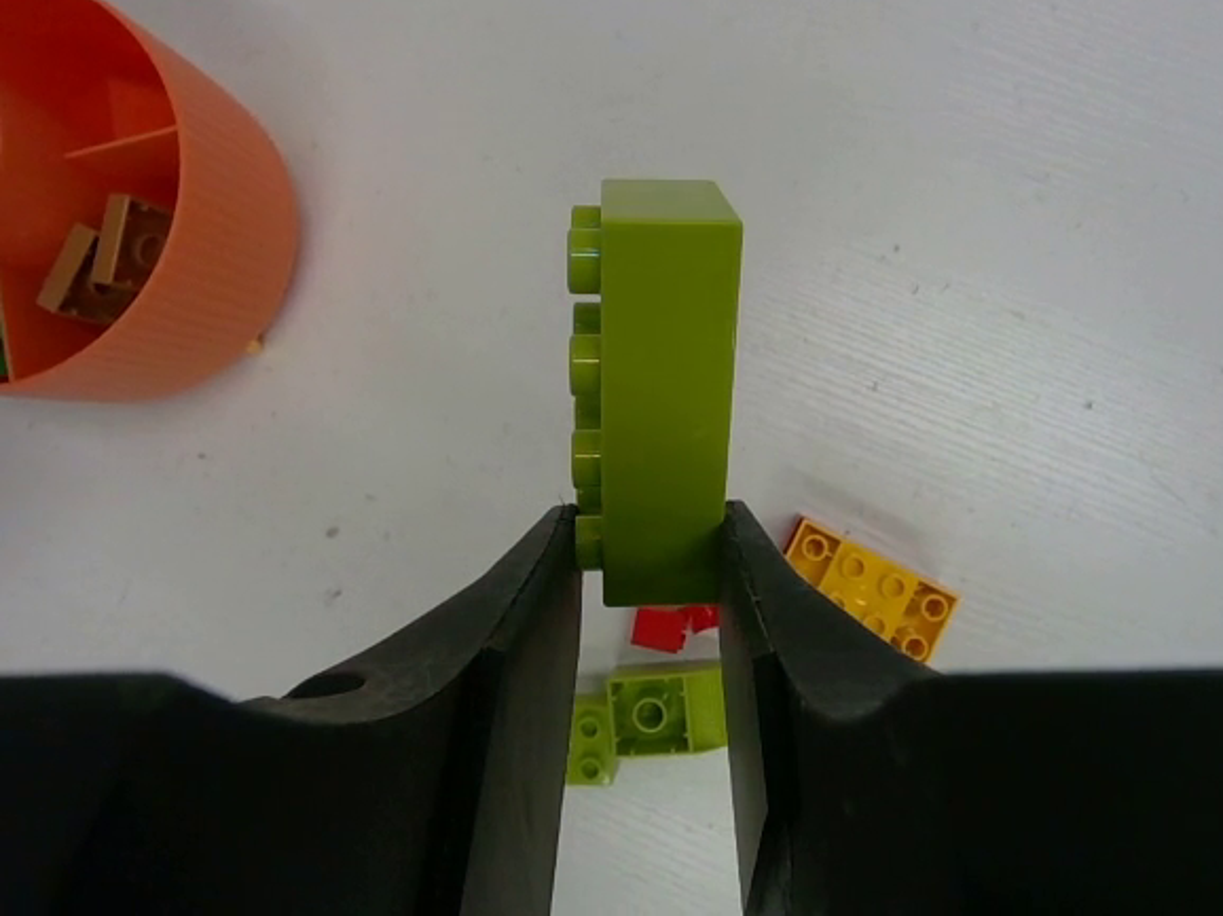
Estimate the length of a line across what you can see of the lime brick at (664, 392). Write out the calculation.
Real size ≈ 2.3 cm
Endpoints: (574, 392), (731, 392)
Apparent size = 731 - 574 = 157 px
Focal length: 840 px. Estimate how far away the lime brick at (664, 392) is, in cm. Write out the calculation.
Depth = focal length × real size / apparent size = 840 × 2.3 / 157 = 12.3 cm
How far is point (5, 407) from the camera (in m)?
0.378
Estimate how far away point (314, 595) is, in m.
0.361
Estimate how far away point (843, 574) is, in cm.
30.6
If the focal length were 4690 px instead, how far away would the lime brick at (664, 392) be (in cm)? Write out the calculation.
Depth = focal length × real size / apparent size = 4690 × 2.3 / 157 = 68.7 cm
